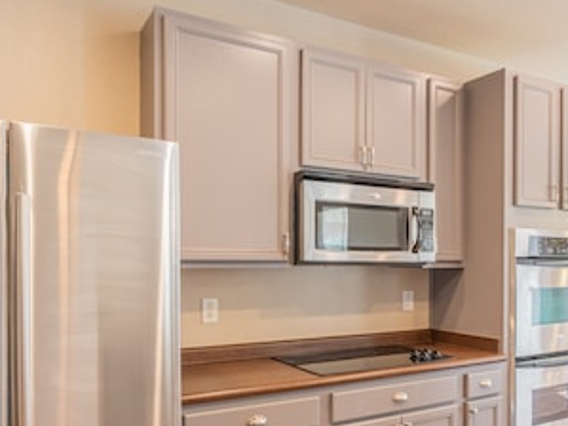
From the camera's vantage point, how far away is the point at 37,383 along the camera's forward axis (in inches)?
68.5

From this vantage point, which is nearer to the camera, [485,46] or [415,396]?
[415,396]

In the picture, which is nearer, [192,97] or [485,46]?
[192,97]

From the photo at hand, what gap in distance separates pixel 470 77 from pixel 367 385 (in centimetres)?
221

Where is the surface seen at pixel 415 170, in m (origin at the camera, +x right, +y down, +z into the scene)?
(0.70, -0.22, 2.94)

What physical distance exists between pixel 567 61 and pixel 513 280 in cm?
170

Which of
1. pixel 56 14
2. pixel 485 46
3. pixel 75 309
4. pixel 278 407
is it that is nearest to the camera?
pixel 75 309

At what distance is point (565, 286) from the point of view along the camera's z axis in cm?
300

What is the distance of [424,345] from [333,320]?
611 millimetres

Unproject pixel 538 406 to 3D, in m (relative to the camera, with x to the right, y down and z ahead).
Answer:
(1.42, 1.07, 2.87)

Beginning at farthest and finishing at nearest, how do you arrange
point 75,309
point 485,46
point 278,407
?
point 485,46 > point 278,407 > point 75,309

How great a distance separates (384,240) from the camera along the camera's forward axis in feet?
9.12

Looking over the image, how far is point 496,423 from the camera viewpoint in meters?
2.72

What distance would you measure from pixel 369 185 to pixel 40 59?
57.8 inches

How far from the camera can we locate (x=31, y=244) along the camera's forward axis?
70.1 inches

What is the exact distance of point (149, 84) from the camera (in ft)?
8.38

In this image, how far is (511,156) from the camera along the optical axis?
9.64ft

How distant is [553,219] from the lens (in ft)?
10.0

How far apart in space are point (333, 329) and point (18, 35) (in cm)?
191

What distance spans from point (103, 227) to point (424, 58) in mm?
2323

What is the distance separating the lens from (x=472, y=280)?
303 centimetres

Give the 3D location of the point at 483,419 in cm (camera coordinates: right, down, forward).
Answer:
(102, 106, 268)

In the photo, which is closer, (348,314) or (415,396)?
(415,396)
